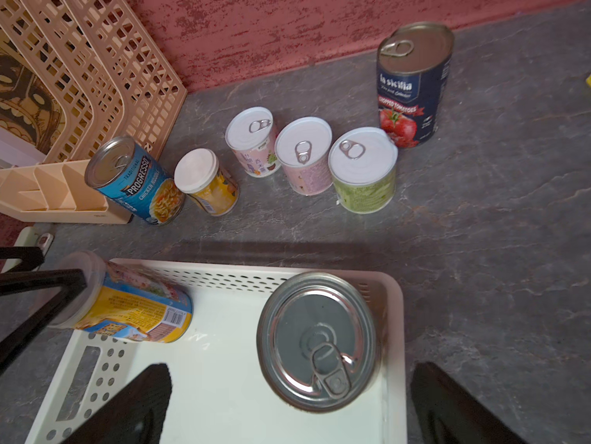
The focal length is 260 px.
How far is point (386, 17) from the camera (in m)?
0.444
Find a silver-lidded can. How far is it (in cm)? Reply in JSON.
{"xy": [318, 346], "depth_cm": 18.3}
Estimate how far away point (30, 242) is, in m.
0.488
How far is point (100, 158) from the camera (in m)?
0.384
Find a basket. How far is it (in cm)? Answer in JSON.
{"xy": [230, 425], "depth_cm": 27.8}
